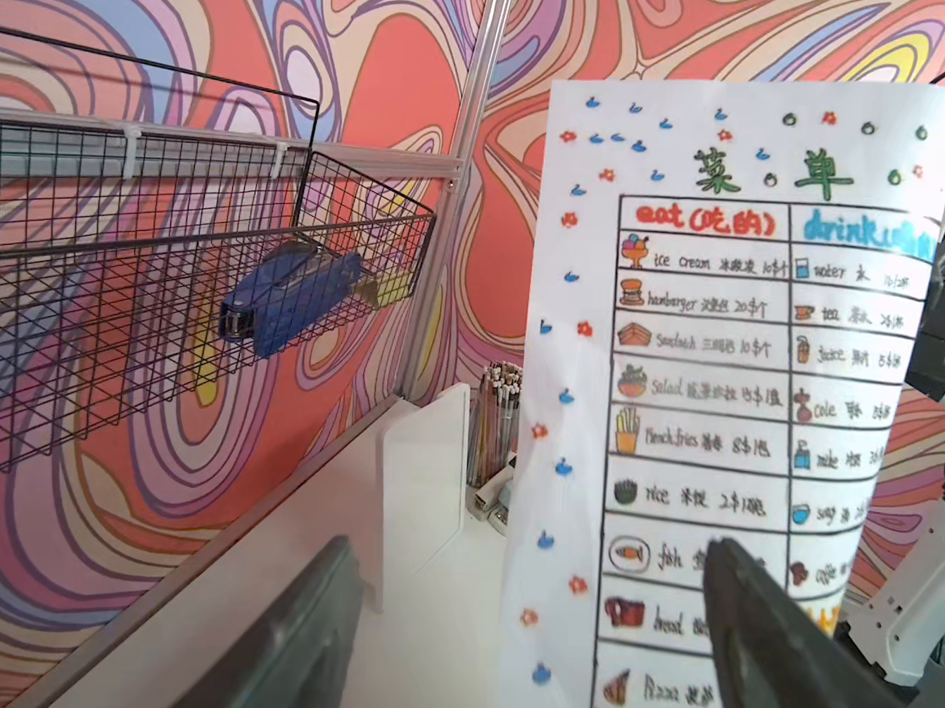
nearest to gripper (the small DIM SUM INN menu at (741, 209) | the blue stapler) = the small DIM SUM INN menu
